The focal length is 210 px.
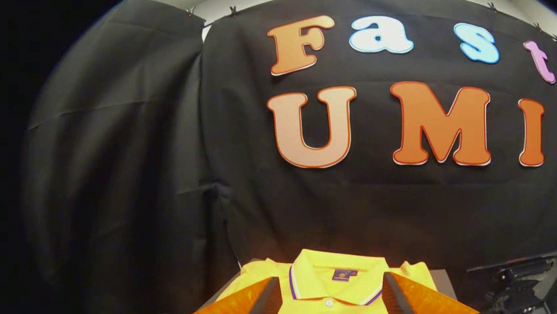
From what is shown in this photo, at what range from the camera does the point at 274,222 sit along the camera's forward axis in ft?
2.744

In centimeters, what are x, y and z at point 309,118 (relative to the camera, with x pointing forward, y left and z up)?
(72.6, -10.1, 15.5)

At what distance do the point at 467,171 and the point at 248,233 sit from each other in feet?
2.947

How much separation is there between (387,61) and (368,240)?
0.745m

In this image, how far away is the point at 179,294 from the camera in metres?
0.590

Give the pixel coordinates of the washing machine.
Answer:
(524, 290)

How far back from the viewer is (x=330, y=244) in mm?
734

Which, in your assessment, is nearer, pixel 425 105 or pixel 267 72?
pixel 425 105

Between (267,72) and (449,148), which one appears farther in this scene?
(267,72)

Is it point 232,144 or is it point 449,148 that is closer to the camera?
point 449,148

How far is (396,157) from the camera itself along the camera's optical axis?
1.992 feet

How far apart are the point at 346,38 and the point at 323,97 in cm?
29.5

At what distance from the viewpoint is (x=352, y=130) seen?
26.21 inches

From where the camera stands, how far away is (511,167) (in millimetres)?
410

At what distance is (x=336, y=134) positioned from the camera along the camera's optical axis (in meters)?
0.689

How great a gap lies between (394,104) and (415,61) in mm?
215

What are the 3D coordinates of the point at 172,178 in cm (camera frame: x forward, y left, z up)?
(71.1, 39.8, -7.1)

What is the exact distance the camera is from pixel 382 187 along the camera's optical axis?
0.638 metres
